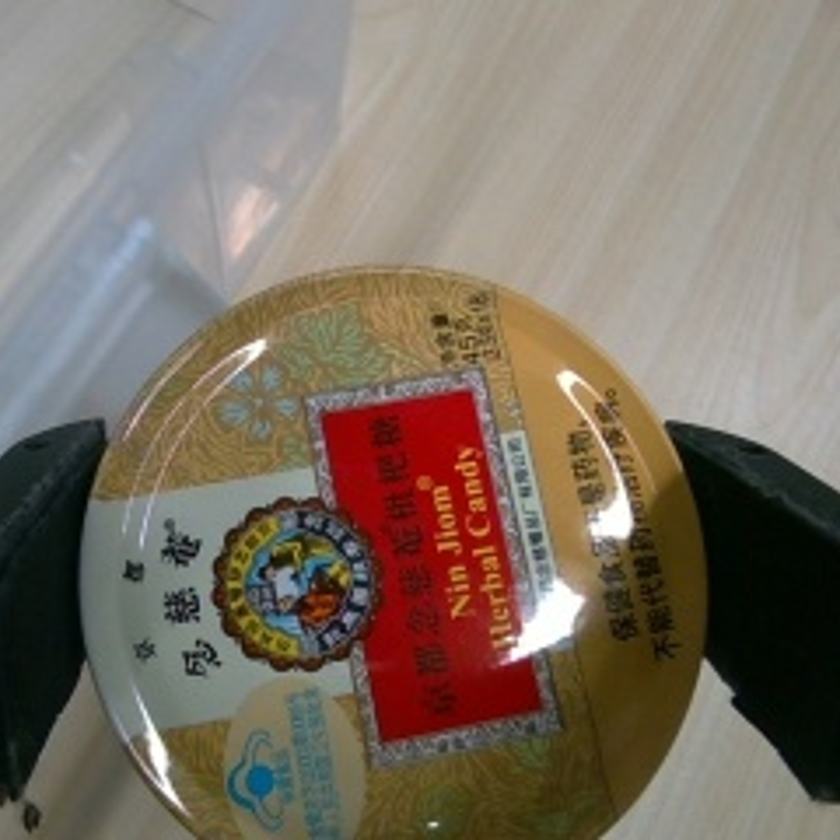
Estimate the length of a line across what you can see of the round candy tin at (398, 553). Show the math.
Physical size ≈ 6.5 cm
Opposite edges: (85, 553), (701, 553)
Size in pixels = 701 - 85 = 616 px
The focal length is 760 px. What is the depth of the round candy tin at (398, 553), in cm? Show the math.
Distance from the camera = focal length · physical size / size in pixels = 760 · 6.5 / 616 = 8.0 cm
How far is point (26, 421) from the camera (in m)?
0.22
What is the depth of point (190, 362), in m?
0.08
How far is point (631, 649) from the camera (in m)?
0.08
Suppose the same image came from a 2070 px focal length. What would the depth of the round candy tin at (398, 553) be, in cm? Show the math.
Distance from the camera = focal length · physical size / size in pixels = 2070 · 6.5 / 616 = 21.8 cm
